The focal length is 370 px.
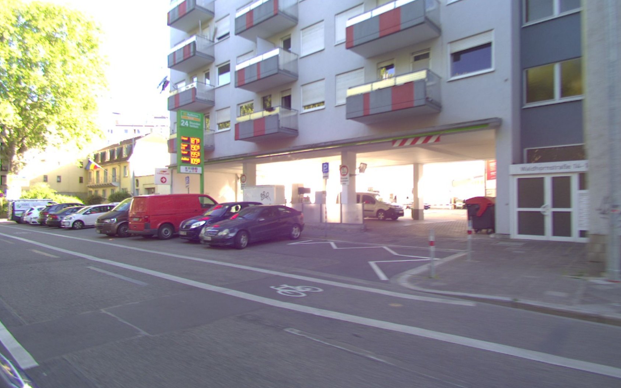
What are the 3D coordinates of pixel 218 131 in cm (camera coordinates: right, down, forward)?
(-590, -388, 2359)

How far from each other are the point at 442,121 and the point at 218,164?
48.5 feet

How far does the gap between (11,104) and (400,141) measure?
46040 mm

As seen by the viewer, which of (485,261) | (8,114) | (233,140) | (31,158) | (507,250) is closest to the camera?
(485,261)

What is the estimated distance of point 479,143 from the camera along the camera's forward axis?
15932 millimetres

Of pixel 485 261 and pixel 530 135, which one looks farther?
pixel 530 135

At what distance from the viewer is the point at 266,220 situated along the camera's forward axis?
43.6ft

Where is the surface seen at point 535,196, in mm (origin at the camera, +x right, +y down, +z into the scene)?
(7218, 79, 11768)

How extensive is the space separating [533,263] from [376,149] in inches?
412

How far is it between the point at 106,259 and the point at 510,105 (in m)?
13.3

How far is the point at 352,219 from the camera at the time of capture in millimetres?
16708

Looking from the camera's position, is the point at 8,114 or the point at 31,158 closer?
the point at 8,114

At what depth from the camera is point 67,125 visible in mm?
43592

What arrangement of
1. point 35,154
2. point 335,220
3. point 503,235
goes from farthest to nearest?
point 35,154 → point 335,220 → point 503,235

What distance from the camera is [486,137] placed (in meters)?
14.3

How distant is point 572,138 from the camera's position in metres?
12.1

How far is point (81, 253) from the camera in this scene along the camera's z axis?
1136 centimetres

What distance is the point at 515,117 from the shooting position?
12527 mm

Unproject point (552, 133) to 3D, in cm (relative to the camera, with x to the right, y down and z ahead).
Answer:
(824, -200, 1251)

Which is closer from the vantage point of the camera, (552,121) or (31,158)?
(552,121)

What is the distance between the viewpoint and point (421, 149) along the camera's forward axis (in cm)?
1762

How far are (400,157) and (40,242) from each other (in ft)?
57.8

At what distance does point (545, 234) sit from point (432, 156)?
31.2 ft
